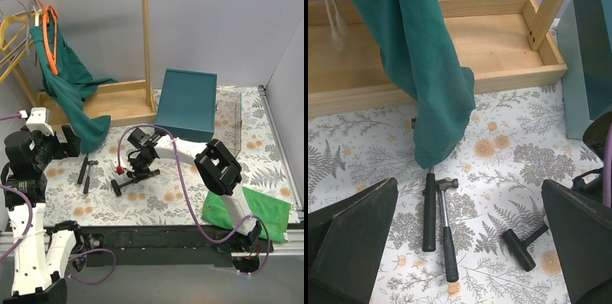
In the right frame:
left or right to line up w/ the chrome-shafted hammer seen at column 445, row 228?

left

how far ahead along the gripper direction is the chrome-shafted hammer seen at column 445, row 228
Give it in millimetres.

81 millimetres

